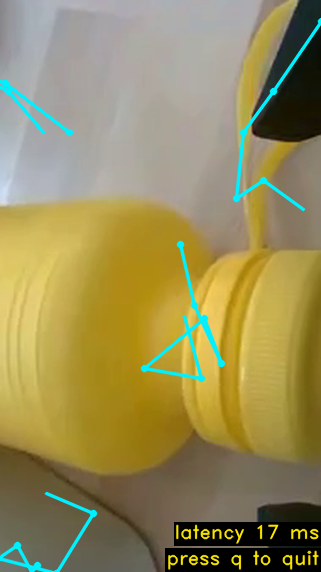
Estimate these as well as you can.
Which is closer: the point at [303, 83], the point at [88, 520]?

The point at [303, 83]

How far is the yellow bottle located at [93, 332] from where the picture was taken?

Roughly 5 in

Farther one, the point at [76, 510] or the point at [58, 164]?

The point at [58, 164]

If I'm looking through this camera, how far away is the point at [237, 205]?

Roughly 7 in

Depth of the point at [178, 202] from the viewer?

Roughly 7 in

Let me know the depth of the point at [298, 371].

Roughly 4 in

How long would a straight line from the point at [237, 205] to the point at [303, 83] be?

Roughly 3 in

